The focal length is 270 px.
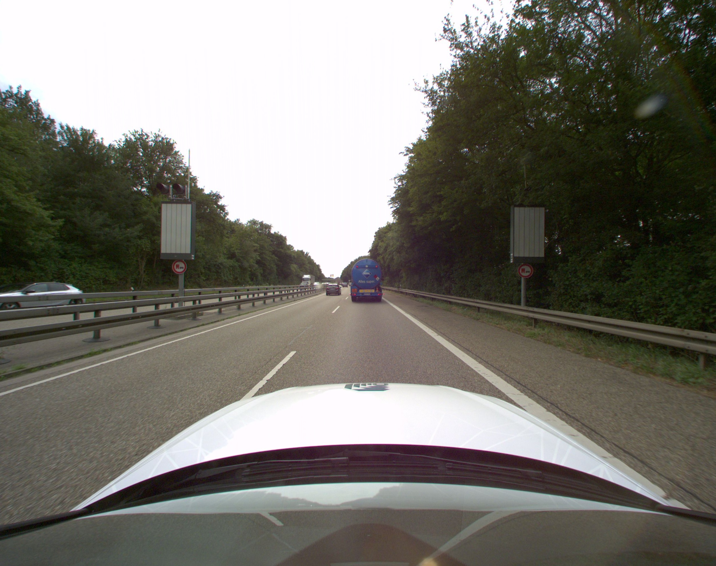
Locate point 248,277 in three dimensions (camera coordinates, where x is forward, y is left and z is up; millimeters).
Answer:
(57780, 24769, 880)

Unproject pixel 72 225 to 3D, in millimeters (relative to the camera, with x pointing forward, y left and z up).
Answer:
(23567, 25579, 4855)

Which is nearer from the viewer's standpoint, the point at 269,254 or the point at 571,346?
the point at 571,346

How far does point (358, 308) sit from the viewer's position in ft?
52.5

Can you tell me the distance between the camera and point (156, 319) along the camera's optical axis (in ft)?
28.1

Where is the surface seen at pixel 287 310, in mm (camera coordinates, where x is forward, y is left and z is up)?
(15555, 4406, -1654)

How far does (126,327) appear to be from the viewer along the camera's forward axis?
28.5 feet

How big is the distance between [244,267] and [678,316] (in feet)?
185

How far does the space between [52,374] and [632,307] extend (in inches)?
513

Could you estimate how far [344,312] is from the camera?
13979 millimetres

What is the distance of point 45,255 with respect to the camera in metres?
20.3

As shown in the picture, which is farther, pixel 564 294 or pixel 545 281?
pixel 545 281

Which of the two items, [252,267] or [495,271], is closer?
[495,271]

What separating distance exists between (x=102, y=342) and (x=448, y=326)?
32.2ft

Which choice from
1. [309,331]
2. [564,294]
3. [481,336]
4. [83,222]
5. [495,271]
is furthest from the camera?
[83,222]

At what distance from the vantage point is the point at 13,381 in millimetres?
4395

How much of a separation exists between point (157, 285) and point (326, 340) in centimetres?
3402

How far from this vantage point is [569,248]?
10.1 m

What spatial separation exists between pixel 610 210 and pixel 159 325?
15514 millimetres

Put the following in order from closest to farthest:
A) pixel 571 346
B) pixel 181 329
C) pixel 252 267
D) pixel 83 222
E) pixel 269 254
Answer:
pixel 571 346 → pixel 181 329 → pixel 83 222 → pixel 252 267 → pixel 269 254

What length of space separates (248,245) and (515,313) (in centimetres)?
5520

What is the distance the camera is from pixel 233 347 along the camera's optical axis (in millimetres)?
6539

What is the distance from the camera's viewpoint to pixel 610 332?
218 inches
